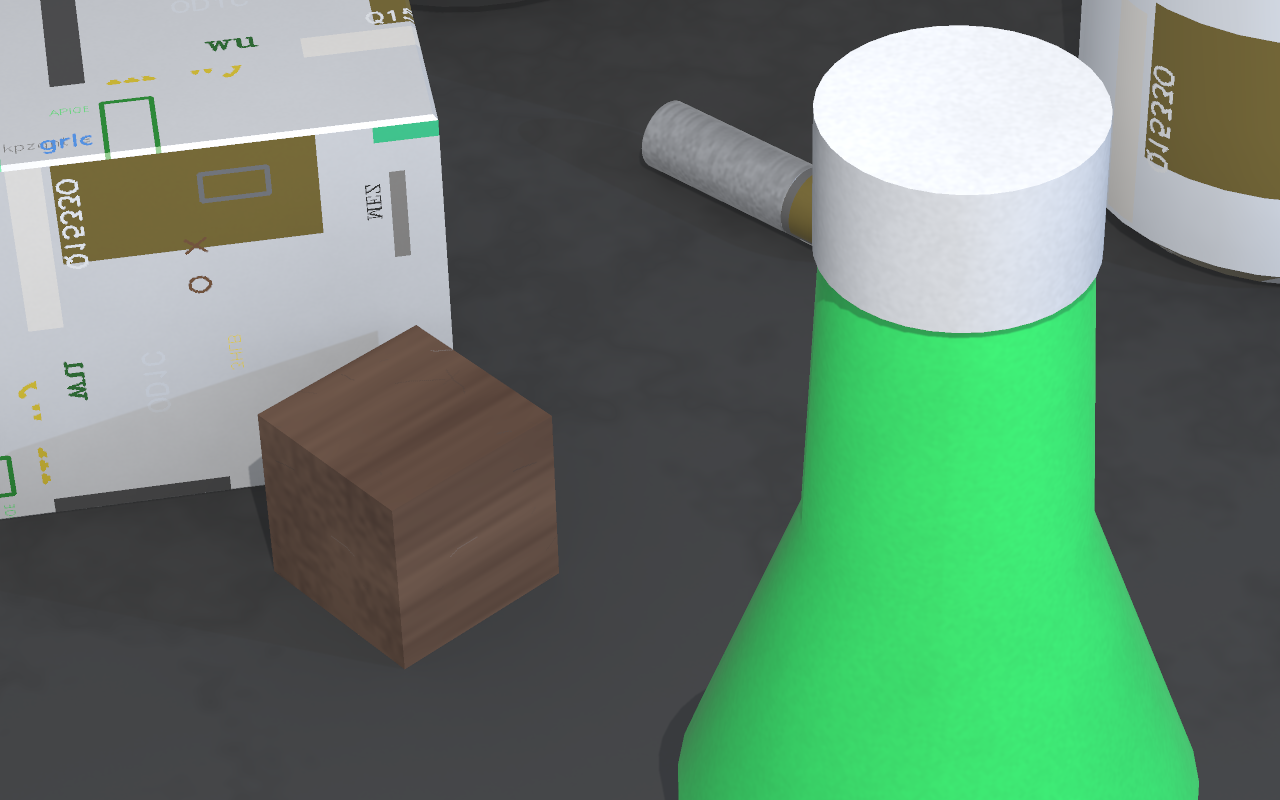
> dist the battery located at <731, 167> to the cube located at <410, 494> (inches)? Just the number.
5.5
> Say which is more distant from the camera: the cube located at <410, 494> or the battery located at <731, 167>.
battery
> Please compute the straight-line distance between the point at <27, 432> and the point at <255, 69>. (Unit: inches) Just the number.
3.0
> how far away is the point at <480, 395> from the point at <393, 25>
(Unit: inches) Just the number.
2.7
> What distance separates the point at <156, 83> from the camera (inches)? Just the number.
26.4
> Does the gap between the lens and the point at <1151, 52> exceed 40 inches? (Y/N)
N.
